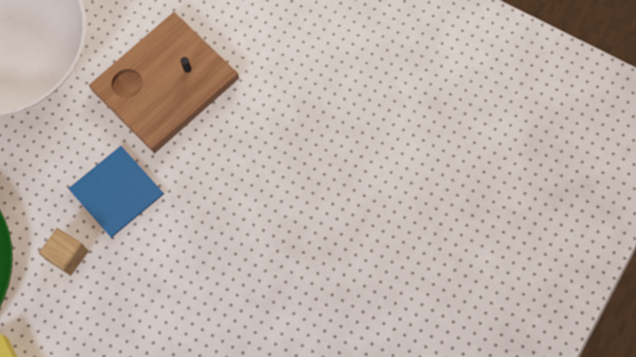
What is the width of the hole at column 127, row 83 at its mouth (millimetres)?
28 mm
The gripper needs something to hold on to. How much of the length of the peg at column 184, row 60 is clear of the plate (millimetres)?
18 mm
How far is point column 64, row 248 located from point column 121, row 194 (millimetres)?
73 mm
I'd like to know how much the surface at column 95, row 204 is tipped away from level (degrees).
0°
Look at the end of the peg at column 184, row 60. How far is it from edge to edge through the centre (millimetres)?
8 mm
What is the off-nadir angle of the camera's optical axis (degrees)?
19°
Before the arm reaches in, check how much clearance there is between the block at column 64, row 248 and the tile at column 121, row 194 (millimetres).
21 mm
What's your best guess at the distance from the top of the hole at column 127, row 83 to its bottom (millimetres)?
7 mm
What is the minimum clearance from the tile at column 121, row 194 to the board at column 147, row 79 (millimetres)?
16 mm
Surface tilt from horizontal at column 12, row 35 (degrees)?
0°
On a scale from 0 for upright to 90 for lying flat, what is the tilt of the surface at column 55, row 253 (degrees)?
90°
